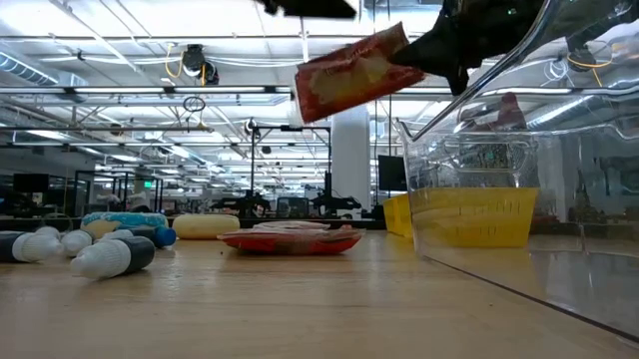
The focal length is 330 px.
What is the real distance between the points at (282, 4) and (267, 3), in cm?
1.4
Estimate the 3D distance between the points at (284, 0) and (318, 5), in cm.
6.4
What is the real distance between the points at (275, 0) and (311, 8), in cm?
6.2
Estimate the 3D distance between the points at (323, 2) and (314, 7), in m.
0.013
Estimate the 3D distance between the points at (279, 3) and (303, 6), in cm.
5.3
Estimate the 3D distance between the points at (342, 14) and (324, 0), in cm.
2.6
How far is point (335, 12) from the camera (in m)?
0.352
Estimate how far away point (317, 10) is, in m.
0.343
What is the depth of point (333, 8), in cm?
34.9
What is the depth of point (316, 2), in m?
0.341
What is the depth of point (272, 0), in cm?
28.8
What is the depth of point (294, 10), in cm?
32.2
